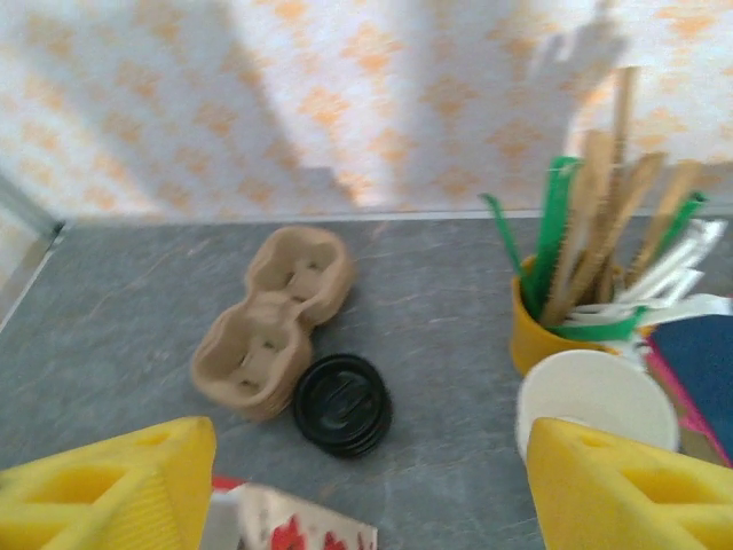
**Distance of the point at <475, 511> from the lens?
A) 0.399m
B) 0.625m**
A) 0.399m

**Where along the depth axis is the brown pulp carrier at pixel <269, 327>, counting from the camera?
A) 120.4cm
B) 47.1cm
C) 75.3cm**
B) 47.1cm

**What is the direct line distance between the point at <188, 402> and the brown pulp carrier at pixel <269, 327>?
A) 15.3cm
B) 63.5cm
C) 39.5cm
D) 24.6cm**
A) 15.3cm

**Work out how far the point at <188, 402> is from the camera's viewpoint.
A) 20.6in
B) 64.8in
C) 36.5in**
A) 20.6in

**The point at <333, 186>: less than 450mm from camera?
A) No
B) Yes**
A) No

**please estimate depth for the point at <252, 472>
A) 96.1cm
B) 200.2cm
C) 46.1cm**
C) 46.1cm

